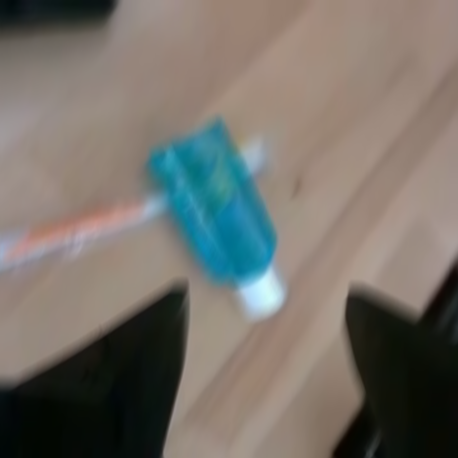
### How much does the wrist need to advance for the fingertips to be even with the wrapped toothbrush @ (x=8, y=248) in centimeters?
Approx. 6.3 centimetres.

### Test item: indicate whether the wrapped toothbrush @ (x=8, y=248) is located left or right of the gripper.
Left, judging by the image.

